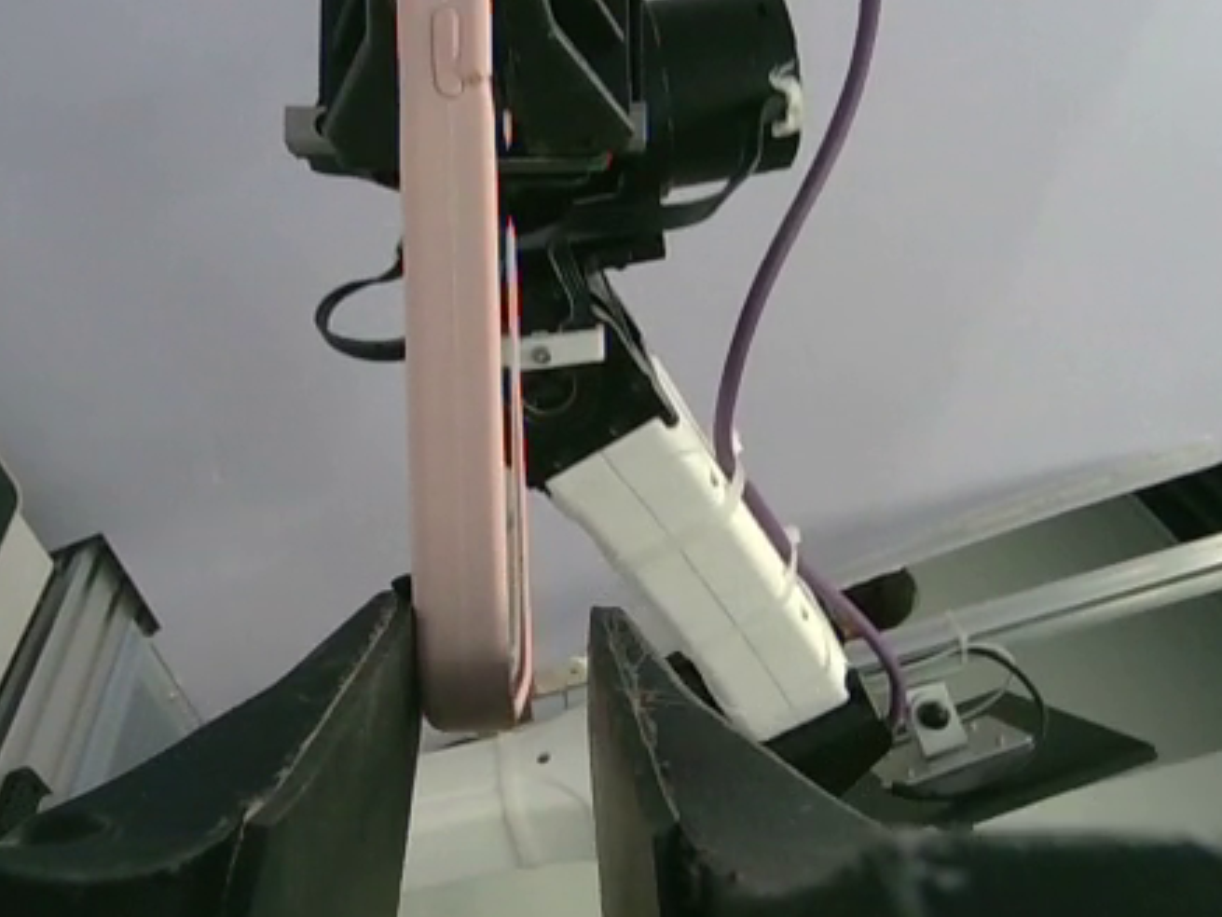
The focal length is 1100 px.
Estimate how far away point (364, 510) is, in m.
0.815
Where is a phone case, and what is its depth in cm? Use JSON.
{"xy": [454, 373], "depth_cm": 13.4}
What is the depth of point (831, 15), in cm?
68.2
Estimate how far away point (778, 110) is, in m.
0.321
